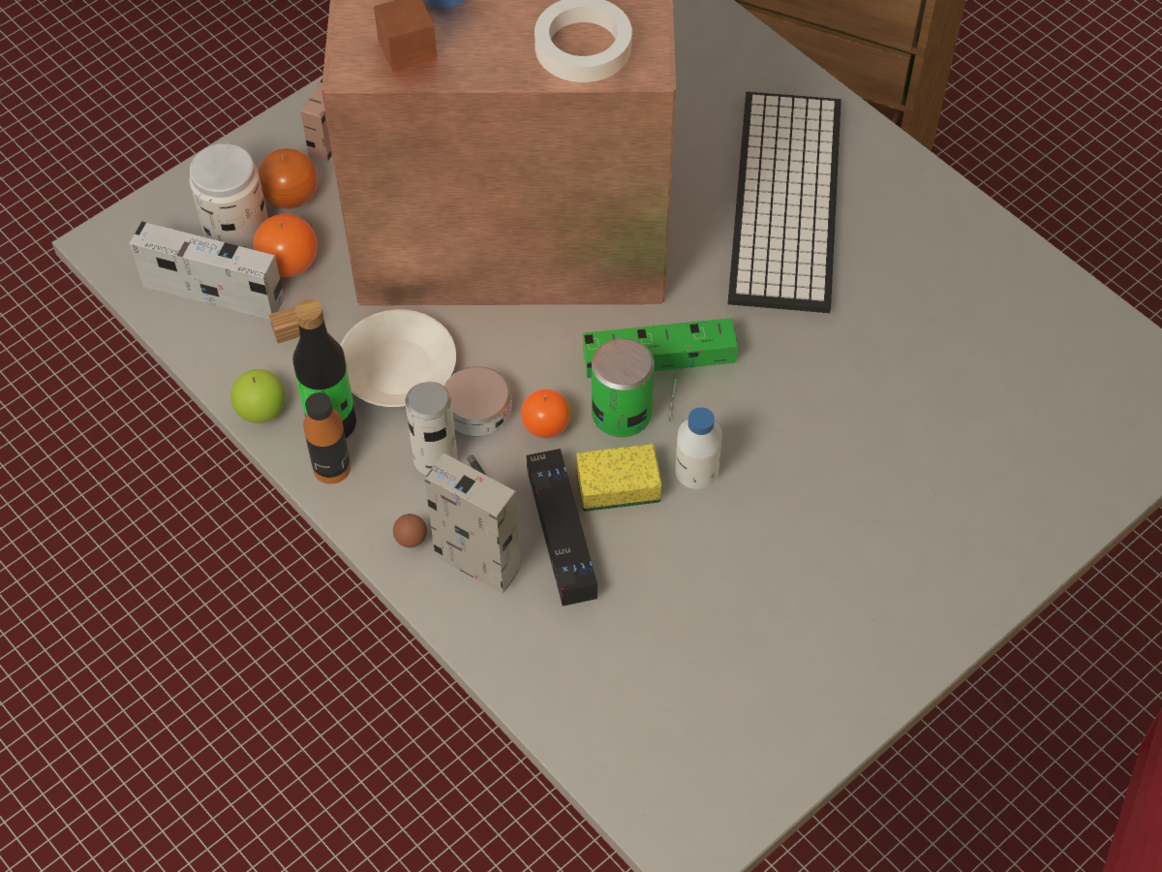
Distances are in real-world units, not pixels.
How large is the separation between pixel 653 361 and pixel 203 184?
610 millimetres

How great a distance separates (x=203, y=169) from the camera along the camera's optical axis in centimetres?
239.8

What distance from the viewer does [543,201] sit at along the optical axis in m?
2.271

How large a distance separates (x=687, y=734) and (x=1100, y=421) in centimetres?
66.2

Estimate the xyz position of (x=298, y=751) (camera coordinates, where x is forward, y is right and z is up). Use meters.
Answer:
(3.067, -0.451, -0.504)

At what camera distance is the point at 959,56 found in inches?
152.97

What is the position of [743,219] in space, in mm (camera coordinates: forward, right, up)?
(2496, 211, 282)

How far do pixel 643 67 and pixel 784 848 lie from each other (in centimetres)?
136.7

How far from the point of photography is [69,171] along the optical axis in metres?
3.729

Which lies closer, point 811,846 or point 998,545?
point 998,545

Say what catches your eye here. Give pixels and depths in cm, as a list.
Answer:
- block [405,33]: 209.3 cm
- bottle [698,450]: 222.4 cm

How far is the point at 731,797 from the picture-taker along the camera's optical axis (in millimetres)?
2080

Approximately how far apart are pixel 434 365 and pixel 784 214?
50.6cm

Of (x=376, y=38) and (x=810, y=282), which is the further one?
(x=810, y=282)

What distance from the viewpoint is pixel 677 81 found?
2.651 meters

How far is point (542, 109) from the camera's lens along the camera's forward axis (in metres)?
2.139

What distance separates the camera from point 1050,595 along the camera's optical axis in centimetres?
221.4
